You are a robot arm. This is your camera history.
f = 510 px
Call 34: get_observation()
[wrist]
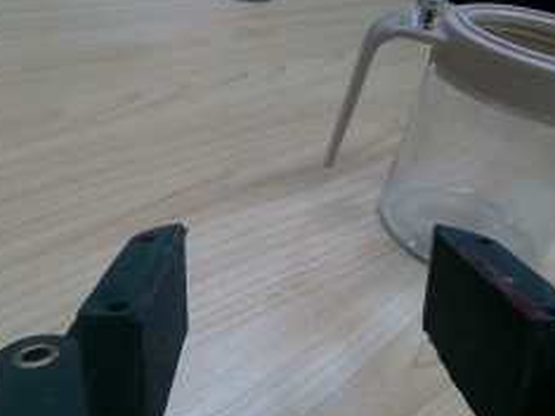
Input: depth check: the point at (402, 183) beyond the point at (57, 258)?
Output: yes
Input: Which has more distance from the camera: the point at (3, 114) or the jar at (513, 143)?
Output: the point at (3, 114)
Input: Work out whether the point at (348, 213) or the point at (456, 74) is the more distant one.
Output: the point at (348, 213)
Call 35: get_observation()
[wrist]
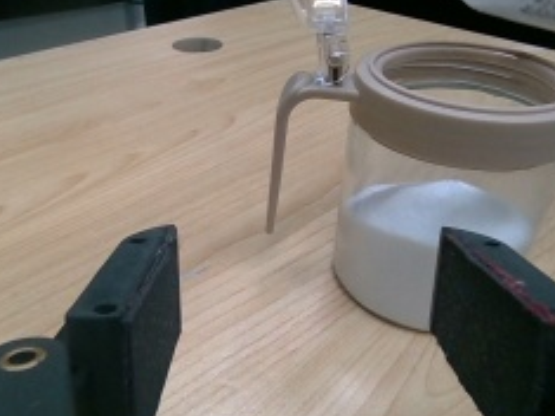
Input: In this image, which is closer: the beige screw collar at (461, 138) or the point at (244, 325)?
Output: the beige screw collar at (461, 138)
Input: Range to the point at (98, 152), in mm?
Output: about 322 mm
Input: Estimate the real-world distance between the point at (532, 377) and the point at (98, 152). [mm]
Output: about 298 mm
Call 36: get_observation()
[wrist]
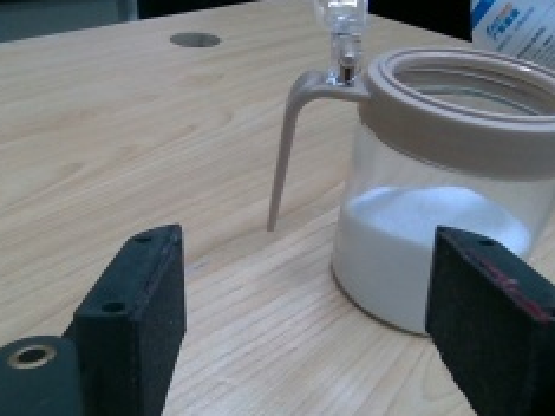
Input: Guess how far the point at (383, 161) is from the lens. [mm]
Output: about 182 mm
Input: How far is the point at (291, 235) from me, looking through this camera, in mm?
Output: about 256 mm
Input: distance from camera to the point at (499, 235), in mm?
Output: about 182 mm
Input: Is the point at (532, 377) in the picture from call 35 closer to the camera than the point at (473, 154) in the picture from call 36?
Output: yes
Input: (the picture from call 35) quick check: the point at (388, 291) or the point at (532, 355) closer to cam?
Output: the point at (532, 355)
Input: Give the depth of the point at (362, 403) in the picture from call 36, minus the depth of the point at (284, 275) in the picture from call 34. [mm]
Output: -27 mm
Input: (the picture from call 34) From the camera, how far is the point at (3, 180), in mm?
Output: about 222 mm
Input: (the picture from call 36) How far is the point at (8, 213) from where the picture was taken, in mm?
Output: about 248 mm
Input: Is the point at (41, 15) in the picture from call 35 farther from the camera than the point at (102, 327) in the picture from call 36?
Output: yes
